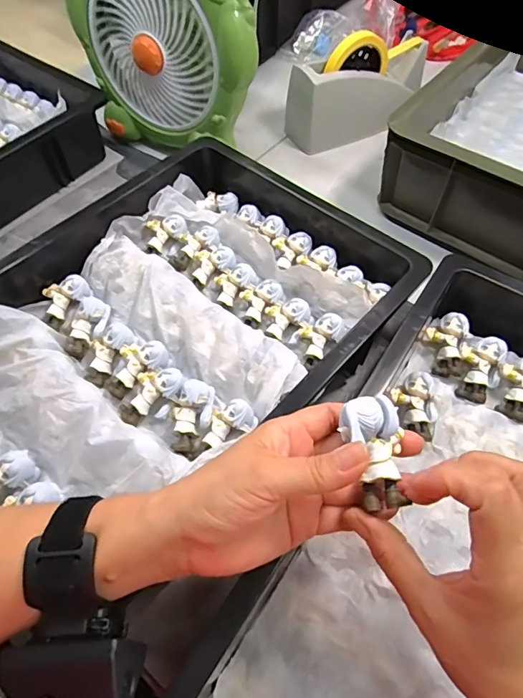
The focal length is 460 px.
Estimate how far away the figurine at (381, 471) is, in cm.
25.2
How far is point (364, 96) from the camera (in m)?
0.603
